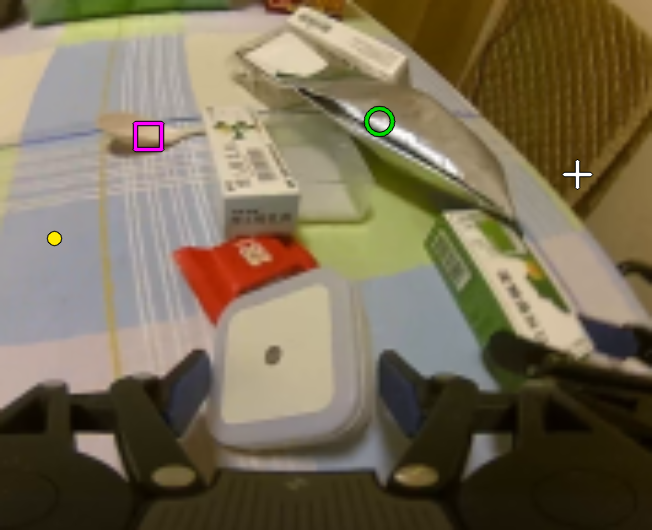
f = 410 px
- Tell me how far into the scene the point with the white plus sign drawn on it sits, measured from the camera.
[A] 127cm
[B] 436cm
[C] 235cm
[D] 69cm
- [D] 69cm
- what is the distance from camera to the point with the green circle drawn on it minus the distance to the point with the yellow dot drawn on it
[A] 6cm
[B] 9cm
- [A] 6cm
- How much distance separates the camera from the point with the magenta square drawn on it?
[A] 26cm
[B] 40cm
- [A] 26cm
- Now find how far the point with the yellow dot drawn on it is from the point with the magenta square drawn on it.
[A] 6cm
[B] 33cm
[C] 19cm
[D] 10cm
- [D] 10cm
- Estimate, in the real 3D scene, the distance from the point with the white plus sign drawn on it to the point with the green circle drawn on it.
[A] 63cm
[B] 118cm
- [A] 63cm
